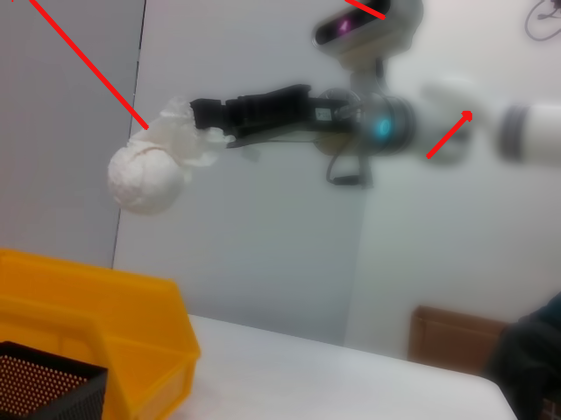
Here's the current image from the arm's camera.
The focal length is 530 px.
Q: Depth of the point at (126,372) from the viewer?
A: 19.2 inches.
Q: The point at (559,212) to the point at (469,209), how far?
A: 19.3 inches.
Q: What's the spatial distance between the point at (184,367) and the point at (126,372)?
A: 2.5 inches.
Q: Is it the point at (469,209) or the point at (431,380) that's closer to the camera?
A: The point at (431,380).
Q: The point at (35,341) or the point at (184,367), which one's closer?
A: The point at (35,341).
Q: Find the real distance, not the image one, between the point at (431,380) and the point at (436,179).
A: 95.4 inches.
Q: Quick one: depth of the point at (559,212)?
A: 117.1 inches.
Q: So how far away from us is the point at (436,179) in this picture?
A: 117.5 inches.
